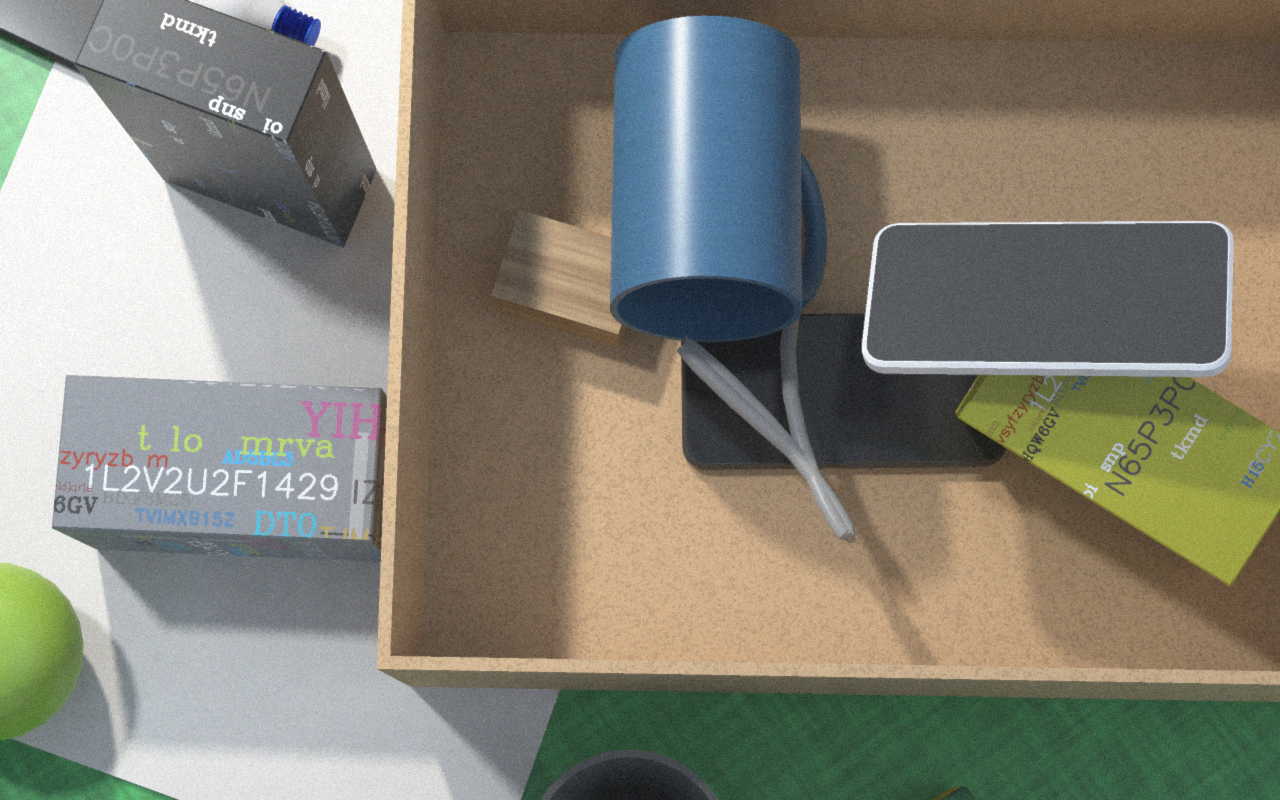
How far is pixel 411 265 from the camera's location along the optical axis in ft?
2.942

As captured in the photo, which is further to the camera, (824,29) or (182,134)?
(824,29)

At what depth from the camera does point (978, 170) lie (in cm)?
100.1

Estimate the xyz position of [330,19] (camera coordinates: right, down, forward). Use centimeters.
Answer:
(-14.1, -17.3, 101.8)

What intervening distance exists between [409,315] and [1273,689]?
1.215ft

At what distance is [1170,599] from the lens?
965 mm

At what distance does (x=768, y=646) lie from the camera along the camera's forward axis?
3.158 ft

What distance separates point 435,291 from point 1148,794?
1.241ft

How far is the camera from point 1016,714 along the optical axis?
3.156ft

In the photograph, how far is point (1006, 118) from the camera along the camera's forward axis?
1005mm

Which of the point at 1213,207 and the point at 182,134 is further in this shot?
the point at 1213,207

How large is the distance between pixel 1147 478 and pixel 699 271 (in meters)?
0.196

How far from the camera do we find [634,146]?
91.3 cm

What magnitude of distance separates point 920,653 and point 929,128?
0.771ft

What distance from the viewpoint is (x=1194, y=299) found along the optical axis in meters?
0.864

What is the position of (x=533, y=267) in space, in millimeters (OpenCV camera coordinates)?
(-46, -57, 964)
